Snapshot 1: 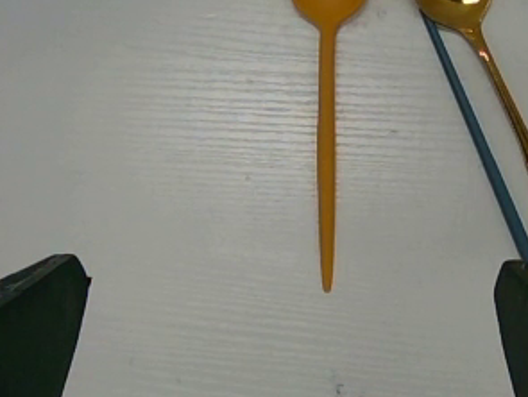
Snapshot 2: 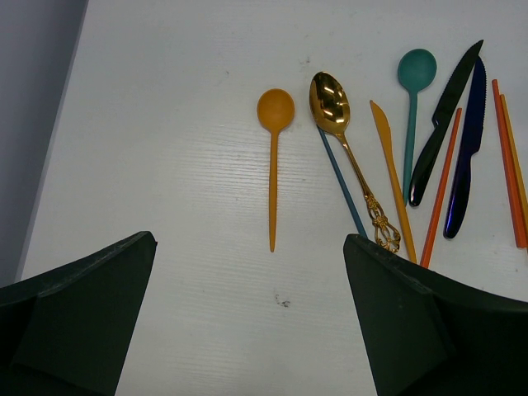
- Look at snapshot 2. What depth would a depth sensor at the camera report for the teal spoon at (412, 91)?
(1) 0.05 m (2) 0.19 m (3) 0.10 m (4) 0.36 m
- 4
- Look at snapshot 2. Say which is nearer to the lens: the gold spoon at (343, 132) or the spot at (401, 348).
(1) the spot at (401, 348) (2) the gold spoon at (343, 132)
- 1
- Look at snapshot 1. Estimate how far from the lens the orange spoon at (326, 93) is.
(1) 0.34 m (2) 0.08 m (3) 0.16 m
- 1
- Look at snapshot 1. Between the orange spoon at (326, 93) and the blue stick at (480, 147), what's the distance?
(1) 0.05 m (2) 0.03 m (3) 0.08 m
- 3
